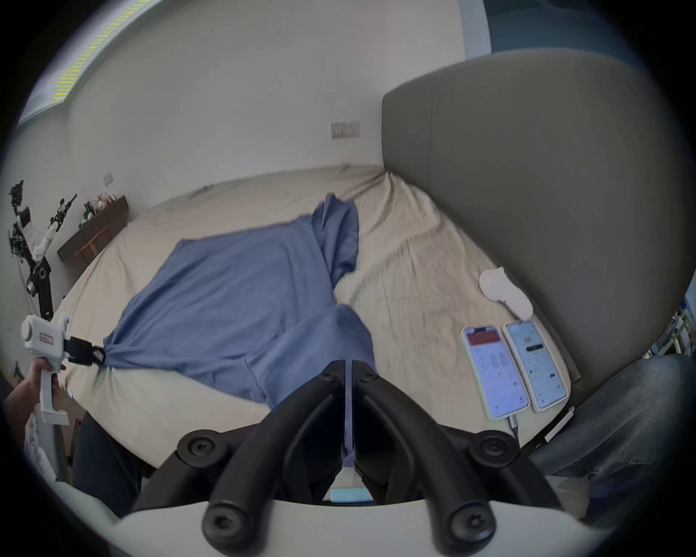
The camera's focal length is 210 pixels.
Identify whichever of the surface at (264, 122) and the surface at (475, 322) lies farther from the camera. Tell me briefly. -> That would be the surface at (264, 122).
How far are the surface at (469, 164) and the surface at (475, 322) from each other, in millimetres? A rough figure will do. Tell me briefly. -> I get 398 mm.
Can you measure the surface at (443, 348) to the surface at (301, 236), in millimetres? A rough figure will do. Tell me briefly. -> Straight line: 406 mm.
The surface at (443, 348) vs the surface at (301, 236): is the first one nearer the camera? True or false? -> True
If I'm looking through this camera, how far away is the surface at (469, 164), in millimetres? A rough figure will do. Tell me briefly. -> 417 mm.
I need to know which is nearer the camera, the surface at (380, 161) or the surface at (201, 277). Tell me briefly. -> It looks like the surface at (201, 277) is nearer.
